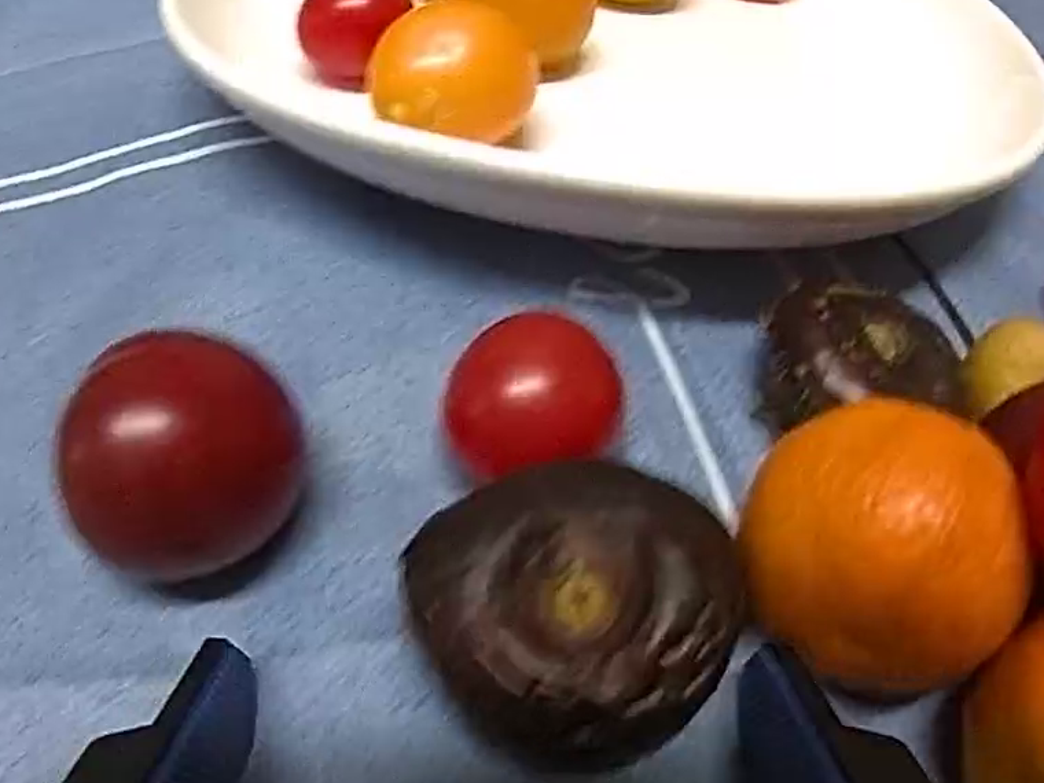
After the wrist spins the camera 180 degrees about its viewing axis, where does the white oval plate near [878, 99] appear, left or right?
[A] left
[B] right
[A]
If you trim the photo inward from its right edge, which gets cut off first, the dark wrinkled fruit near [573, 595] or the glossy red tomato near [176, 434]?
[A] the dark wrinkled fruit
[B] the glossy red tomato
[A]
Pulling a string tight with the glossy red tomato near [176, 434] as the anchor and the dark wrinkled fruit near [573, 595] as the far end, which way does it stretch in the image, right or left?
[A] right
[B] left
[A]
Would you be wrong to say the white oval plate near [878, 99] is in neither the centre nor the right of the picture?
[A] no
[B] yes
[B]
